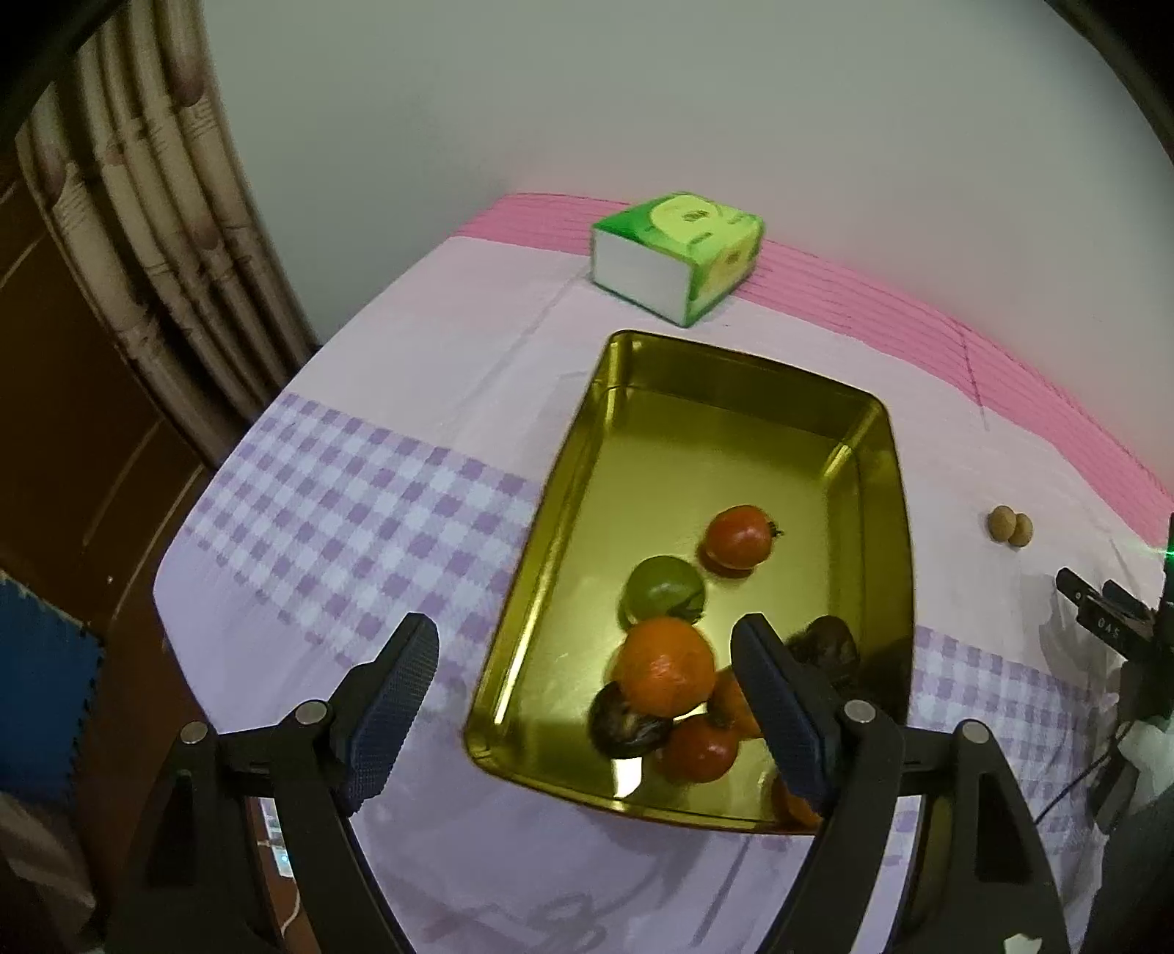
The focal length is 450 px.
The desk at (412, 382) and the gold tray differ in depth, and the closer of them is the gold tray.
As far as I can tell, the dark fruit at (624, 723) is 16.9 centimetres from the camera.
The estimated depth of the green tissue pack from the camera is 28.4 centimetres.
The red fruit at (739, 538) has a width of 3.5 centimetres.
